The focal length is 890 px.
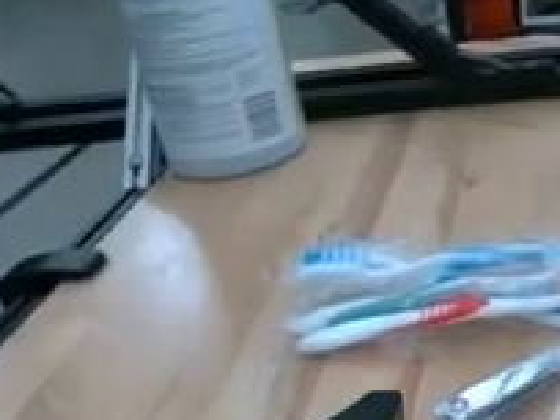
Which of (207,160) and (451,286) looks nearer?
(451,286)

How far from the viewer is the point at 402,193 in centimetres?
55.9

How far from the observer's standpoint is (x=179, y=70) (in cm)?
62.2

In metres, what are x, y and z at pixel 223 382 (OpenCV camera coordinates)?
(-0.024, 0.078, 0.414)

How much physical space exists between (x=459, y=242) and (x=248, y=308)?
118 millimetres

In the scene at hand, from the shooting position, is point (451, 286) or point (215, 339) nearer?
point (451, 286)

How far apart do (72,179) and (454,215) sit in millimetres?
358

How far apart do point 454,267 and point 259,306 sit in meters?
0.11

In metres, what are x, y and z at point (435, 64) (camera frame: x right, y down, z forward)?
(0.120, -0.112, 0.684)

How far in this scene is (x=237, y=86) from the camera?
24.60 inches

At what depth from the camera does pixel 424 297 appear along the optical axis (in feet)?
1.34

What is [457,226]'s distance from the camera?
0.50 m

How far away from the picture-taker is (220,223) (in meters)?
0.58

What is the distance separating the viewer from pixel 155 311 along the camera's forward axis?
1.619 feet

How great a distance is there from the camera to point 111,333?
18.99 inches

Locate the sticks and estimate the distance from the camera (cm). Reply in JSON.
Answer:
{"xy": [468, 292], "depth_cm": 40.1}

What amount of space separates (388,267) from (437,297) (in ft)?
0.11

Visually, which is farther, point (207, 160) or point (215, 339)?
point (207, 160)
